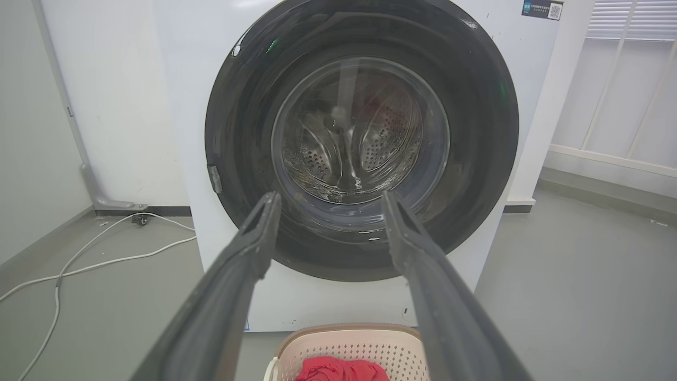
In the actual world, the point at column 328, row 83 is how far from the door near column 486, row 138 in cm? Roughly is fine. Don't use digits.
twenty-seven centimetres
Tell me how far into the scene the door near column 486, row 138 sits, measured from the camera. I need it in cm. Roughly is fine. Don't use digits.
forty-one centimetres
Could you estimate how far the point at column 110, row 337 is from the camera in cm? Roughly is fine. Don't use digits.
sixty-three centimetres
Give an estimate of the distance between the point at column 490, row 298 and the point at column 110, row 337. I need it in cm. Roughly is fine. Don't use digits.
one hundred six centimetres
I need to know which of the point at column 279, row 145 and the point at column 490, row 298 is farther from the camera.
the point at column 490, row 298
